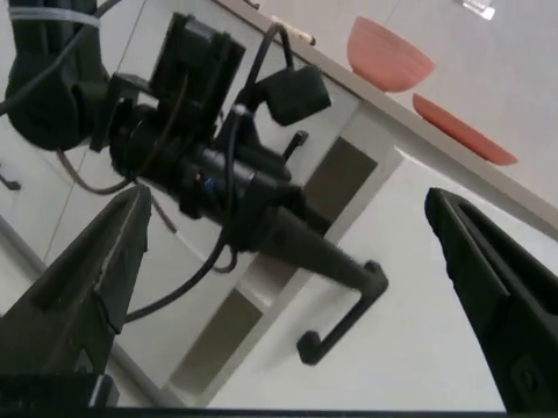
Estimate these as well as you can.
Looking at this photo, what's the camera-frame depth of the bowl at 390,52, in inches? 21.8
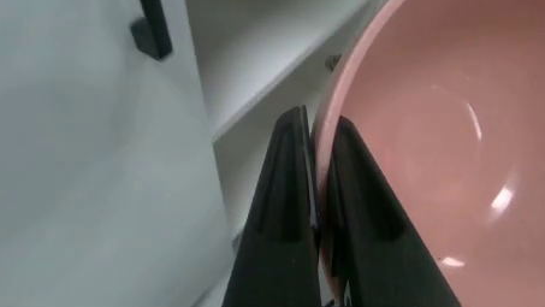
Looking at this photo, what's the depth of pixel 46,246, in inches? 11.1
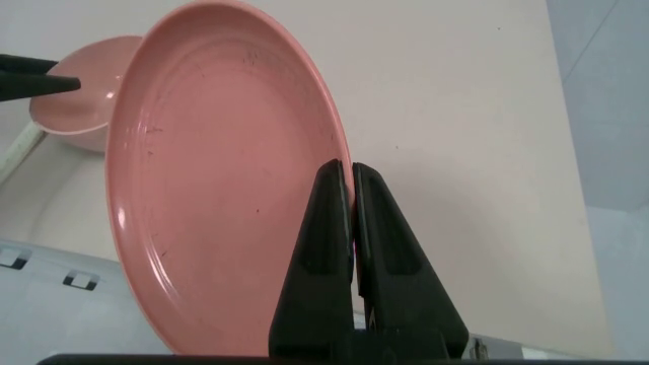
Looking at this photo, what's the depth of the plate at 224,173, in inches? 6.5
